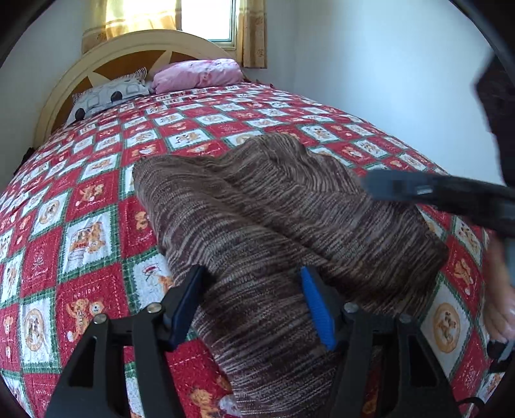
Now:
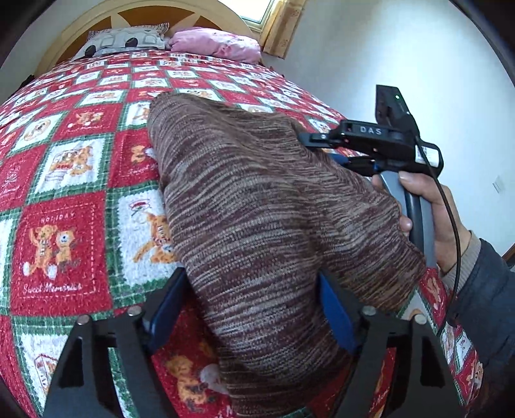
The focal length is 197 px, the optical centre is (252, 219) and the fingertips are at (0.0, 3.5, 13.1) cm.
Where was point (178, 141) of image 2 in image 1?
[157, 215]
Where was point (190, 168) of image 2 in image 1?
[173, 240]
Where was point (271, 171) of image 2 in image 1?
[246, 218]
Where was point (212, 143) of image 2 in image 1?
[182, 212]
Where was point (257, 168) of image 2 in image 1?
[225, 225]
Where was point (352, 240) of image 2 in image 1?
[346, 263]
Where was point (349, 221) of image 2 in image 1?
[340, 244]
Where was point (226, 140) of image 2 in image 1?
[193, 204]
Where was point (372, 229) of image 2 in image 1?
[374, 237]
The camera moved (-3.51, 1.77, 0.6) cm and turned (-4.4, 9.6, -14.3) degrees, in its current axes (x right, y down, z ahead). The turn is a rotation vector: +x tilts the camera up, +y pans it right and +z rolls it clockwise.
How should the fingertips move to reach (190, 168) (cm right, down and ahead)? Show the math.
Same point in image 1: (173, 240)
Lens distortion: small
With the camera's turn undone = (173, 240) rotated by (4.4, -9.6, 14.3) degrees = (131, 200)
Shift in x = 131 - 190 = -59 px
Pixels from centre = 131 - 252 = -121 px
Depth = (focal length * move right - pixels from centre * move ahead) / shift = (197 * (-3.51) - (-121) * 0.6) / (-59) = (-691.47 - (-72.6)) / (-59) = -618.87 / (-59) = 10.5 cm
Right of the camera: about -3.5 cm
Down from the camera: about -2.9 cm
From the fingertips = (right, down, depth) - fingertips = (-3.5, -2.9, 10.5) - (0.0, 3.5, 13.1) = (-3.5, -6.4, -2.6) cm
Is that point where the fingertips would close? no
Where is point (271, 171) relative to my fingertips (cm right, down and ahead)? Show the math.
Same point in image 1: (246, 218)
Lens distortion: small
With the camera's turn undone = (246, 218) rotated by (4.4, -9.6, 14.3) degrees = (215, 197)
Shift in x = 215 - 271 = -56 px
Pixels from centre = 215 - 252 = -37 px
Depth = (focal length * move right - pixels from centre * move ahead) / shift = (197 * (-3.51) - (-37) * 0.6) / (-56) = (-691.47 - (-22.2)) / (-56) = -669.27 / (-56) = 12.0 cm
Right of the camera = (x - centre x) * depth / focal length = (271 - 252) * 12.0 / 197 = 1.2 cm
Down from the camera = (y - centre y) * depth / focal length = (171 - 219) * 12.0 / 197 = -2.9 cm
From the fingertips = (right, down, depth) - fingertips = (1.2, -2.9, 12.0) - (0.0, 3.5, 13.1) = (1.2, -6.4, -1.1) cm
Is that point where the fingertips would close? no
